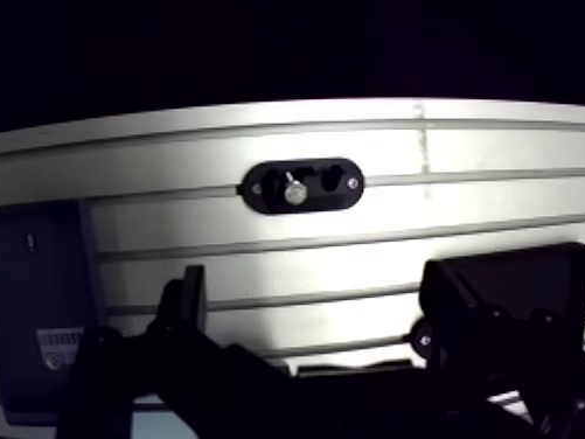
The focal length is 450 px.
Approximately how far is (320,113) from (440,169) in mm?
124

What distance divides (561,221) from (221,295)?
36.9 cm

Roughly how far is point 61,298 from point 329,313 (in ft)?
0.802

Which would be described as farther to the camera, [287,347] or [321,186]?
[287,347]

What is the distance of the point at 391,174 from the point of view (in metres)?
0.396

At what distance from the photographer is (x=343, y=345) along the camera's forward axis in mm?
413

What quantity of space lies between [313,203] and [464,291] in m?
0.240

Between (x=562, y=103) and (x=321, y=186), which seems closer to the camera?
(x=321, y=186)

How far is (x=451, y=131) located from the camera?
401mm

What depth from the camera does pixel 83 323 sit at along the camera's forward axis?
0.365 m

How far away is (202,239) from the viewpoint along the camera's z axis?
38.0 centimetres

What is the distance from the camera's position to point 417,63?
393 mm

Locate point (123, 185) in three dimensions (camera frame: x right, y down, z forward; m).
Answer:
(-0.146, -0.030, 0.368)

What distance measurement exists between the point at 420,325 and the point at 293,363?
0.125 meters

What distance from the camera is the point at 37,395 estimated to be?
0.358 metres

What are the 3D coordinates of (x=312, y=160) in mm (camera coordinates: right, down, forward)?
(17, -50, 380)

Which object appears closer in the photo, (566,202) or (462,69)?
(462,69)

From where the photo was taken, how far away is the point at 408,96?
39.4 cm

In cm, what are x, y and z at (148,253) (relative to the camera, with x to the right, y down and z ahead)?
(-12.6, 3.0, 38.0)

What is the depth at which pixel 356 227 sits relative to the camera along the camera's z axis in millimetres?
396

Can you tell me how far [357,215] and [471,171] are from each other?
0.124 m
